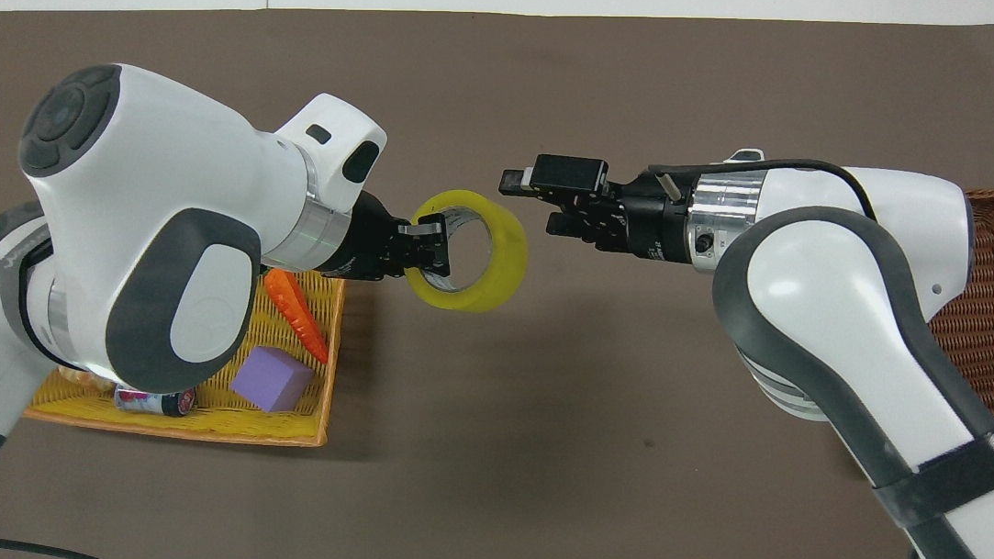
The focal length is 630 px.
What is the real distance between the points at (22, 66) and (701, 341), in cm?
102.0
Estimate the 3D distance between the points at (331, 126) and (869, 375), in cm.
37.2
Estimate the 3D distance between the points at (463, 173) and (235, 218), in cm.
52.2
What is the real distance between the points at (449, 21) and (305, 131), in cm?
51.6
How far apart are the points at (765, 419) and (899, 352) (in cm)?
56.6
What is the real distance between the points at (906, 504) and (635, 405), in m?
0.552
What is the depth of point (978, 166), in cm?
87.6
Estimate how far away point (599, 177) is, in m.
0.481
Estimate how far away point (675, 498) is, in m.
0.835
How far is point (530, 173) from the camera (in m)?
0.503
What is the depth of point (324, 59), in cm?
88.1
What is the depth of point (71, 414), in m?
0.779
